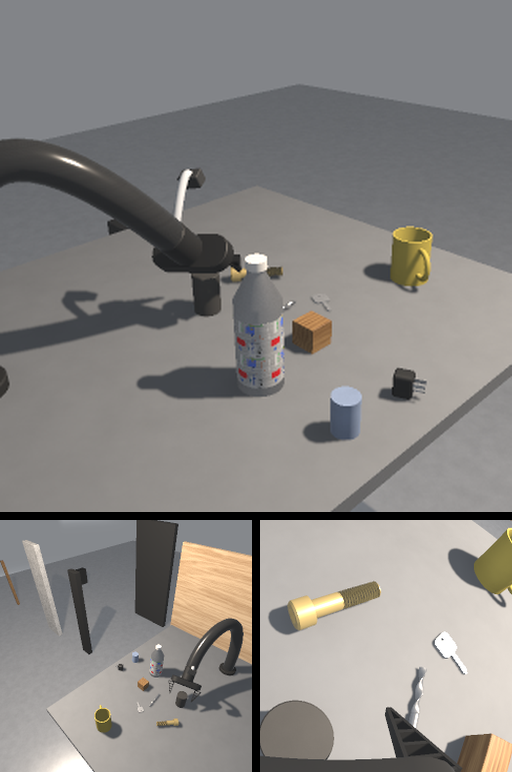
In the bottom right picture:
### From where this photo was taken, how far away is the cylinder near (296, 732)?
(A) 137 mm
(B) 79 mm
A

### Depth estimate for the key near (449, 650), please.
(A) 463 mm
(B) 298 mm
B

### Taking depth into account, what's the distance between the mug near (507, 565) and the bolt near (329, 604)?
(A) 403 mm
(B) 274 mm
B

### How far is the mug near (507, 565) from where the picture was taken?
(A) 592 mm
(B) 329 mm
B

### What's the distance to the block near (486, 757) from the camera position?
(A) 562 mm
(B) 354 mm
(C) 223 mm
C

